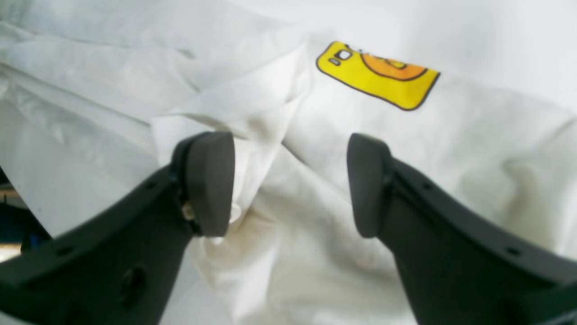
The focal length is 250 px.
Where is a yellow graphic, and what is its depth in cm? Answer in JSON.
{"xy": [397, 81], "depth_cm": 17.0}
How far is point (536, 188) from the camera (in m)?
0.137
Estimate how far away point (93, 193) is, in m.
0.248
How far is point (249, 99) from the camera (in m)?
0.193
